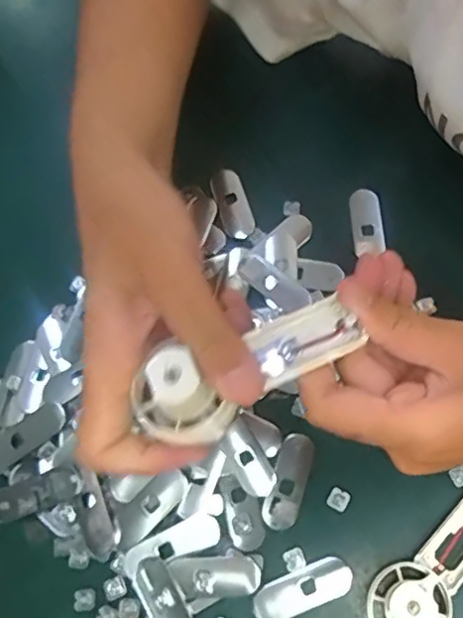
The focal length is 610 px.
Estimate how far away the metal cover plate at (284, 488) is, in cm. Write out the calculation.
Opposite edges: (301, 433), (274, 530)
Real size ≈ 5.3 cm
Size in the image = √((301 - 274)² + (530 - 433)²) = 101 px
Distance from the camera = focal length · real size / size in the image = 610 · 5.3 / 101 = 32.0 cm
